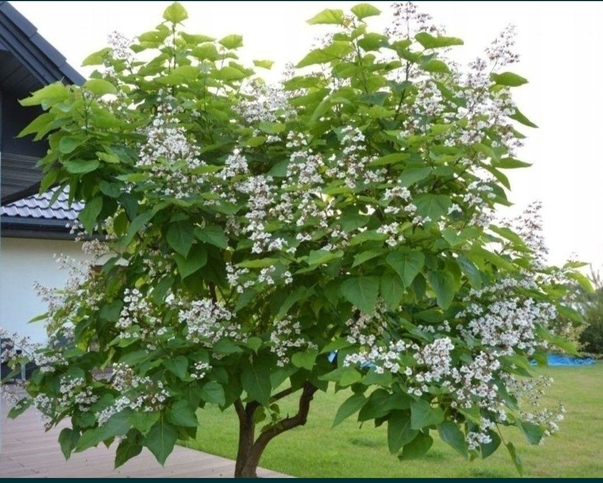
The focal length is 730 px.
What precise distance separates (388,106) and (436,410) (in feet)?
3.78

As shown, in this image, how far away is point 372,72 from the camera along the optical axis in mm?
2629

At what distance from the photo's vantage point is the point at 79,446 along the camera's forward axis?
250 cm

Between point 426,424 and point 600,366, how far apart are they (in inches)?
358

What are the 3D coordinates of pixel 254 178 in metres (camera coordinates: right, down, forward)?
(-0.17, -0.22, 2.59)

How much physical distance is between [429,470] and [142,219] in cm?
312

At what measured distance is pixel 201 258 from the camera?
267 cm

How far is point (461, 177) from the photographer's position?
2527mm

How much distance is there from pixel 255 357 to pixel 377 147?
885 millimetres

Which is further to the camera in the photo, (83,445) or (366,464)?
(366,464)

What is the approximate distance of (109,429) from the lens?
91.0 inches

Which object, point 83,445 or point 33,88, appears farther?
point 33,88

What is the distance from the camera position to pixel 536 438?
2.37 metres

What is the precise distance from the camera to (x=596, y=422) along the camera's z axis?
657 centimetres

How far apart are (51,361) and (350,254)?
147 cm

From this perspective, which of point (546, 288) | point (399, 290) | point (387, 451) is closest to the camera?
point (399, 290)

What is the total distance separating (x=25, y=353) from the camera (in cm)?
319

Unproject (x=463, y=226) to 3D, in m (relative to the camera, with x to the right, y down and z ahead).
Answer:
(0.53, -0.05, 2.38)

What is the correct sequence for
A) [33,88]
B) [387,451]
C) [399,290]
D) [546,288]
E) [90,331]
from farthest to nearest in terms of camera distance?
[387,451] > [33,88] > [90,331] > [546,288] > [399,290]

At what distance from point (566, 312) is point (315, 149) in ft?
3.61

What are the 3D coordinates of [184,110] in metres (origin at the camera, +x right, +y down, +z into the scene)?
(-0.49, -0.55, 3.05)

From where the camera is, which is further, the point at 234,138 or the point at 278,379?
the point at 234,138

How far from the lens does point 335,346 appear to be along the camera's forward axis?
2299 millimetres
